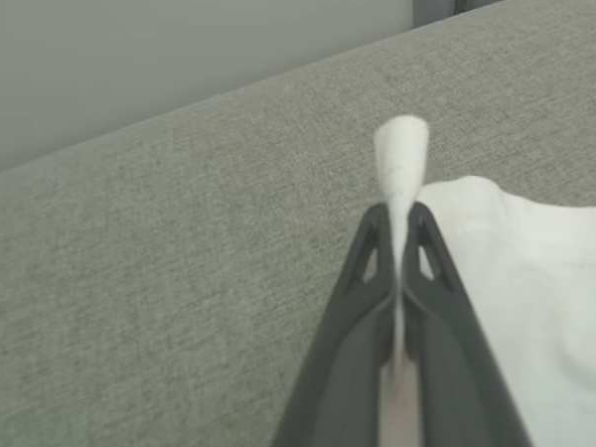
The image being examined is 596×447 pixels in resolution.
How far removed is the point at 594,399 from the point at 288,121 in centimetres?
12.6

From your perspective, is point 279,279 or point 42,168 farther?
point 42,168

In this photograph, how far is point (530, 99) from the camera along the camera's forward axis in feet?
0.496

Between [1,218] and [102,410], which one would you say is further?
[1,218]

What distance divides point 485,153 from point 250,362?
8.9 cm

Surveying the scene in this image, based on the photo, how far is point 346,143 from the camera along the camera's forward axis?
0.524 feet

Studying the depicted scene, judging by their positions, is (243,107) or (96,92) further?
(96,92)

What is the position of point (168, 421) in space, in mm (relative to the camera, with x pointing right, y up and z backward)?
(-28, -45, -122)

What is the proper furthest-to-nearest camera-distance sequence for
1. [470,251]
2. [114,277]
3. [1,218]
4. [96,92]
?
[96,92] > [1,218] > [114,277] > [470,251]

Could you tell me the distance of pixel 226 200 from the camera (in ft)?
0.514

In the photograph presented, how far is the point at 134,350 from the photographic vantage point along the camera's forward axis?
0.443 ft

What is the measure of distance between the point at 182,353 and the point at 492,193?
3.62 inches

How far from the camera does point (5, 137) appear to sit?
0.506m

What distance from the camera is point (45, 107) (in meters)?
0.488

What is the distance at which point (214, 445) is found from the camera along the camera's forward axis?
0.382 ft

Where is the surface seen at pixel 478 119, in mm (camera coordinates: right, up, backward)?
(59, 34, -151)

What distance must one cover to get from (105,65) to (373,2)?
24.7 centimetres

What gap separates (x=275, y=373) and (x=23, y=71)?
428 mm

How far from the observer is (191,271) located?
0.475ft

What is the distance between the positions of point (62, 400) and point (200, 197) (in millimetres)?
63

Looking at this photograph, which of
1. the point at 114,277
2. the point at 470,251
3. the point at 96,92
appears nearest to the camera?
the point at 470,251

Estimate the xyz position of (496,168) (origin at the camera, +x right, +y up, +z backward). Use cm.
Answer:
(6.0, 1.6, -13.8)

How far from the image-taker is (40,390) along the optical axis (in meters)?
0.135
